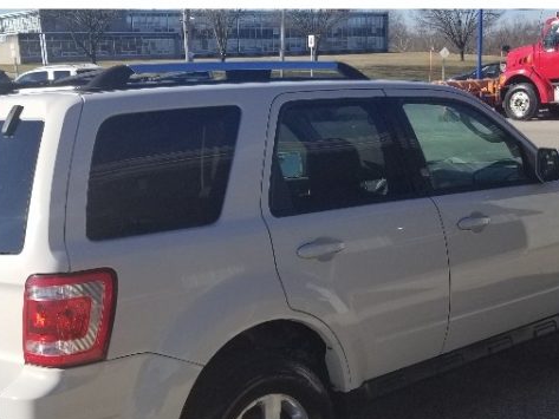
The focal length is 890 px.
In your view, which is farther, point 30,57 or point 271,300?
point 30,57

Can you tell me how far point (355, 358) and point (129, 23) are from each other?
9.17 m

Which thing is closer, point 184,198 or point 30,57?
point 184,198

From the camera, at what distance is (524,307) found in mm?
4663

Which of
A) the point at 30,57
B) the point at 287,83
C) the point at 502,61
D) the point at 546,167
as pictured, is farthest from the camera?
the point at 502,61

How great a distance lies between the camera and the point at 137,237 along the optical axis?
3164mm

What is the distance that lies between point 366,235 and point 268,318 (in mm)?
651

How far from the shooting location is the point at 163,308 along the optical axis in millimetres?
3134

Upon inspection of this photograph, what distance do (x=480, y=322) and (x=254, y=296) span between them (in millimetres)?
1519

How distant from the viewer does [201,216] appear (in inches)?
132

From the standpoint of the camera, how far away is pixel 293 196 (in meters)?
3.69

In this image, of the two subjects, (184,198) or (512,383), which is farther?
(512,383)

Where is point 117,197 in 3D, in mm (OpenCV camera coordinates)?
(-572, -40, 3175)

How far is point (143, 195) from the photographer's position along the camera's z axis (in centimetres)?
325

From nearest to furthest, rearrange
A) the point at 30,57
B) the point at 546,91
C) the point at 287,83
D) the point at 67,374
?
the point at 67,374 → the point at 287,83 → the point at 30,57 → the point at 546,91

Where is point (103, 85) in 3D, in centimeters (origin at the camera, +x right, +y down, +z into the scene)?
(-70, -49, 360)

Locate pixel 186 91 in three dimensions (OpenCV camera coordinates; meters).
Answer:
(-0.36, -0.46, 3.55)

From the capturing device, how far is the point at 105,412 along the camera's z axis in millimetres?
3030

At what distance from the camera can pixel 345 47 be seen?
115ft

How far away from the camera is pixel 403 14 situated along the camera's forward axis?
31627 mm

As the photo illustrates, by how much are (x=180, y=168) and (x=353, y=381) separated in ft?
4.00

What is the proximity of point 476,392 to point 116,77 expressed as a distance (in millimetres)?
2764

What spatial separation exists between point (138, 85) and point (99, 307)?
3.59 ft
